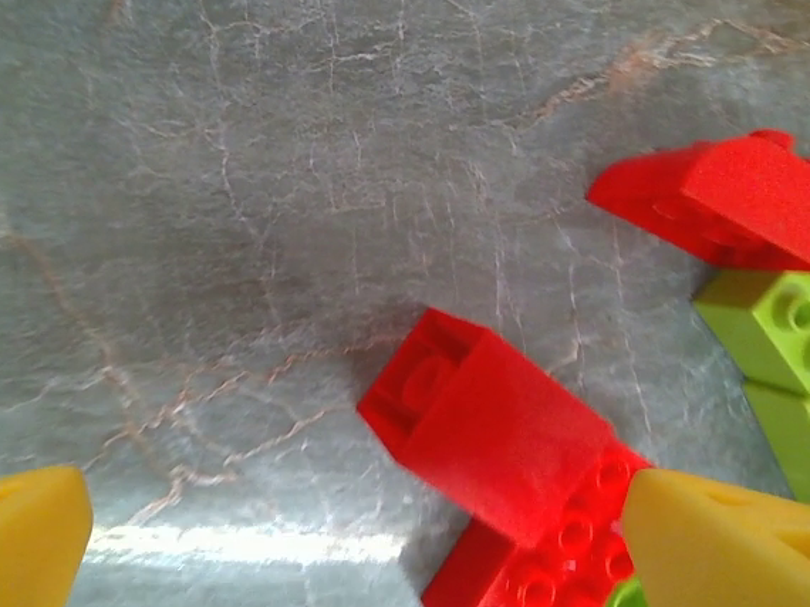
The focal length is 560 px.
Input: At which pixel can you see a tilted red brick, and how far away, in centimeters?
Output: <490, 421>, 11.0 centimeters
